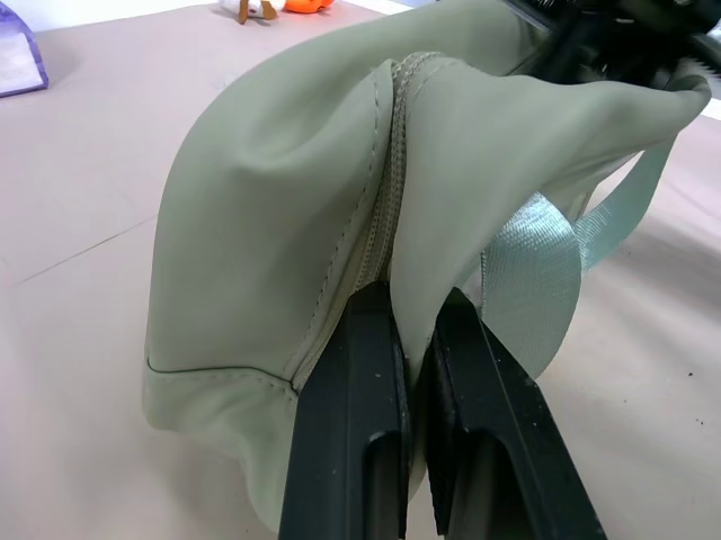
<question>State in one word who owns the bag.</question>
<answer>Unknown</answer>
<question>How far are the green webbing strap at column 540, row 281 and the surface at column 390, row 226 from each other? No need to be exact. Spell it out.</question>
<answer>four centimetres</answer>
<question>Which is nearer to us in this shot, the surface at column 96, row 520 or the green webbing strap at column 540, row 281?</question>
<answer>the green webbing strap at column 540, row 281</answer>
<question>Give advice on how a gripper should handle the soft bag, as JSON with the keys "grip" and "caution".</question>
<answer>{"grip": "pinch a fold of the fabric firmly", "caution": "avoid snagging the zipper or the strap"}</answer>
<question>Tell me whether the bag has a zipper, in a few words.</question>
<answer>Yes, it has a zipper.</answer>
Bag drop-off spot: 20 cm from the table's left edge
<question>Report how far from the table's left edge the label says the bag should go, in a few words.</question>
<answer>20 cm</answer>
